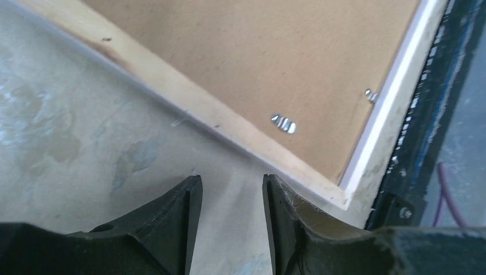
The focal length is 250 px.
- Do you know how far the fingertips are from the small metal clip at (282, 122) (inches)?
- 2.2 inches
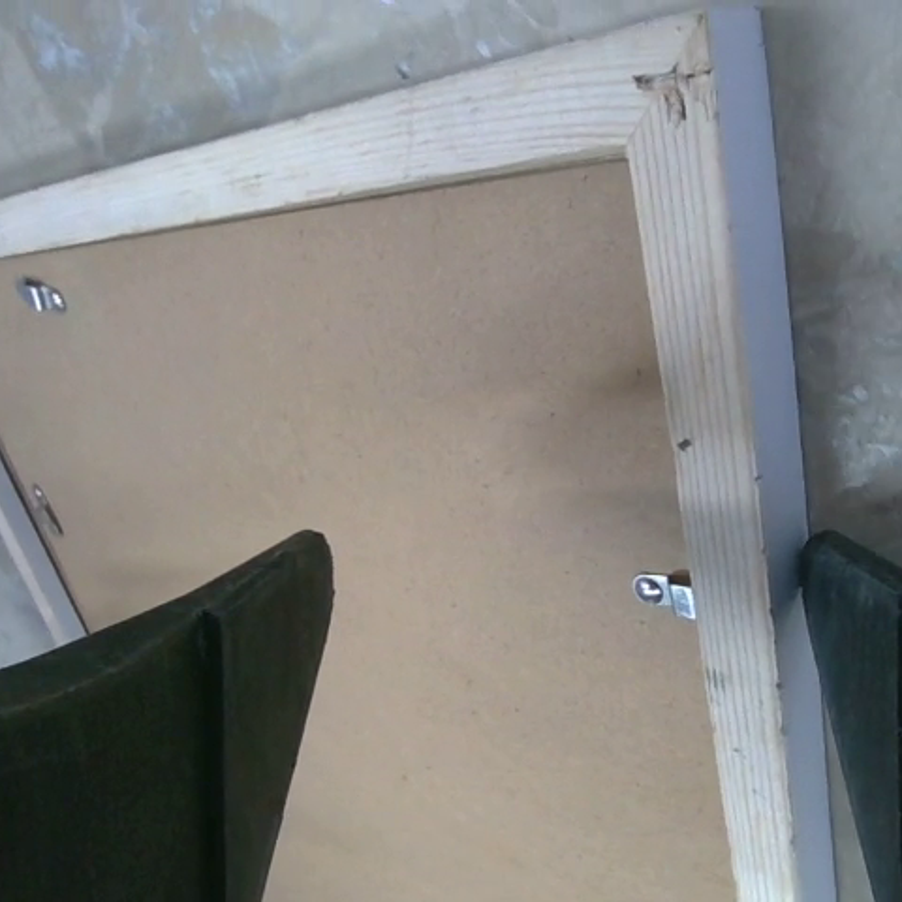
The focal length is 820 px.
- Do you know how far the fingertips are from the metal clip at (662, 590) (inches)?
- 1.2 inches
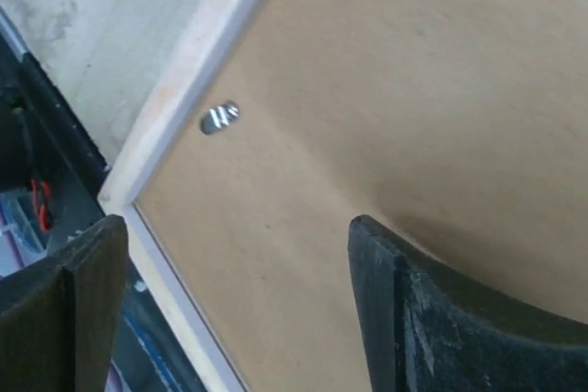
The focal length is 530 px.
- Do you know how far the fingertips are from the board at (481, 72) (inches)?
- 3.0 inches
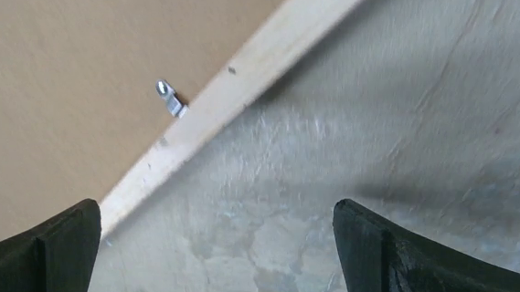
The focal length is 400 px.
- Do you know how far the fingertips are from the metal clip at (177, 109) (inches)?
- 2.1 inches
